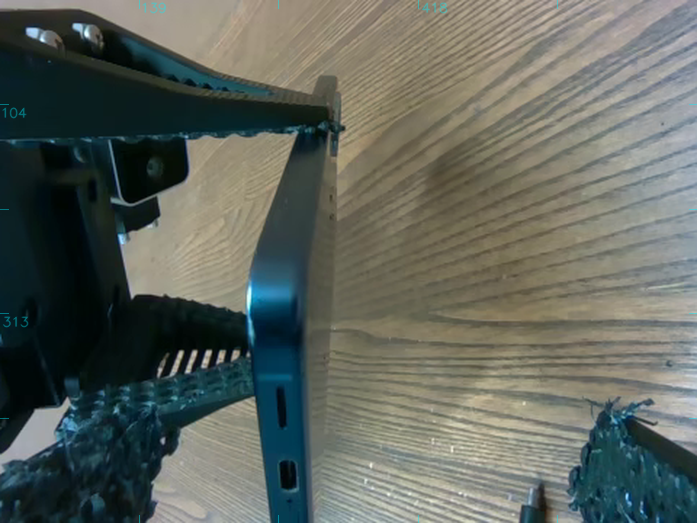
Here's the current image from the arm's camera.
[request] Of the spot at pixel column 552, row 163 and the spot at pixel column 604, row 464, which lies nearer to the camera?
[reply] spot at pixel column 604, row 464
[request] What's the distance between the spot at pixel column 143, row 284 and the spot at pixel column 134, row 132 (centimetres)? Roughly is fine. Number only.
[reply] 67
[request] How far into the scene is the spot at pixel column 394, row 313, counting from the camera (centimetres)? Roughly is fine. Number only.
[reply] 28
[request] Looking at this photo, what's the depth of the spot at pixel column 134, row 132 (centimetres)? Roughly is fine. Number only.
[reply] 10
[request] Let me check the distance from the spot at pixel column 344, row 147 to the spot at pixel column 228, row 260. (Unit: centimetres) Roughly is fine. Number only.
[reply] 20
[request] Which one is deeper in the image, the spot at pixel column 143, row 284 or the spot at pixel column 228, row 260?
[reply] spot at pixel column 143, row 284
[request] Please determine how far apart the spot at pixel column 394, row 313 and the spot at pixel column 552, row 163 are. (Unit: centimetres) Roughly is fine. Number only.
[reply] 12
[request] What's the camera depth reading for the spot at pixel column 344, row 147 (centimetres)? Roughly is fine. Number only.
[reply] 33
